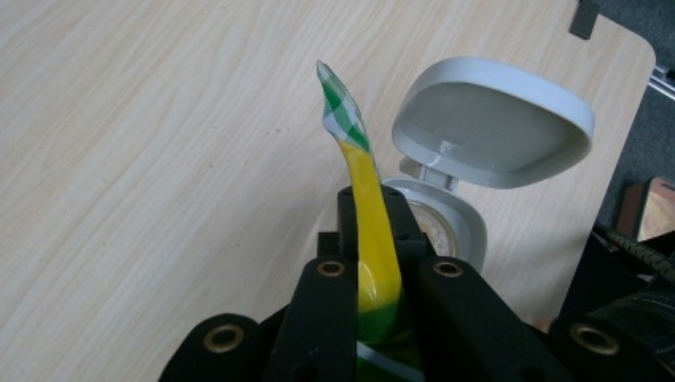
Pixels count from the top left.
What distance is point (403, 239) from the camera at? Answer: Approx. 3.5 inches.
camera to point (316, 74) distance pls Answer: Approx. 12.2 inches.
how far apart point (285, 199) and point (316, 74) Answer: Approx. 4.6 inches.
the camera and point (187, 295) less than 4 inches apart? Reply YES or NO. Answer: NO.
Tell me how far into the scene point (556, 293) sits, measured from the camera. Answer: Approx. 11.4 inches.
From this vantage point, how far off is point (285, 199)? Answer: Approx. 11.1 inches.
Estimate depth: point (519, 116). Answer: Approx. 5.3 inches.
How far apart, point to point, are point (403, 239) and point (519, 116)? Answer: Approx. 3.3 inches.
